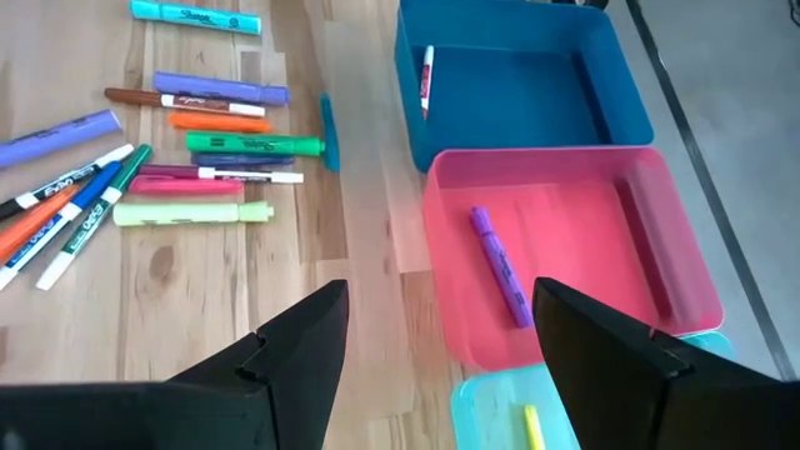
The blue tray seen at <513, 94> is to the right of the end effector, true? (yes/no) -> yes
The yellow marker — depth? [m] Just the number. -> 0.348
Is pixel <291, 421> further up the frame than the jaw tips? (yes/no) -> no
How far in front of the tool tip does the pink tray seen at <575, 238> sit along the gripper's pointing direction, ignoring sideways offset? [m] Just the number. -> 0.305
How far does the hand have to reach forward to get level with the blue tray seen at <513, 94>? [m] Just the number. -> 0.411
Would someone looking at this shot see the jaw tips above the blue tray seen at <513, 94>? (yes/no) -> no
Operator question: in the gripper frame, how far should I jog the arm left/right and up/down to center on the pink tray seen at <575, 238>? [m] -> 0.168 right / 0.110 down
